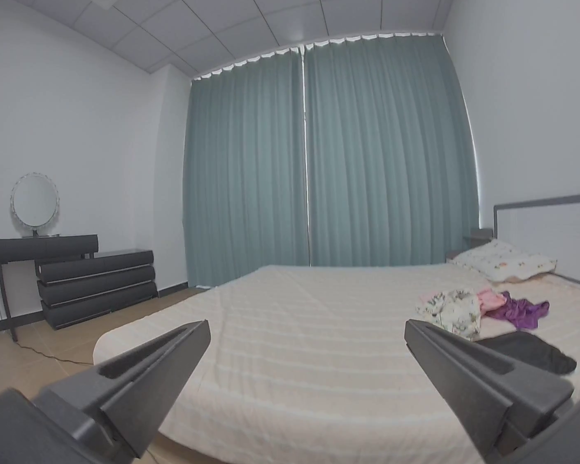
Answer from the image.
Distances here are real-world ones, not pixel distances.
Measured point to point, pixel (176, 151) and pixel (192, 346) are 2.92 m apart.
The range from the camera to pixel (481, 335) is 0.48 m.
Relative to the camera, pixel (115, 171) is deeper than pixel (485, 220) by 0.51 m.
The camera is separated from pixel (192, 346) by 0.08 m.
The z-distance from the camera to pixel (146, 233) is 2.20 m.
